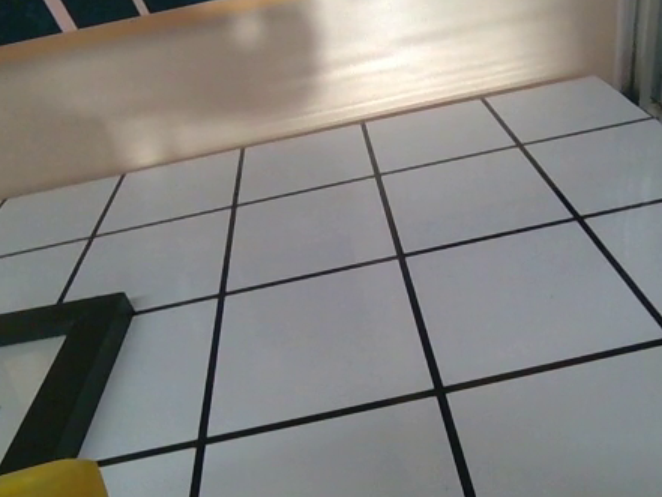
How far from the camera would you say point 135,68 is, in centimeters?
Approx. 46.3 centimeters.
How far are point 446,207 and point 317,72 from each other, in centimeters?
Approx. 18.1 centimeters.
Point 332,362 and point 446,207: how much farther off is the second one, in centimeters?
Approx. 8.8 centimeters.
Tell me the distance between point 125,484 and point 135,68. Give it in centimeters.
Approx. 32.8 centimeters.
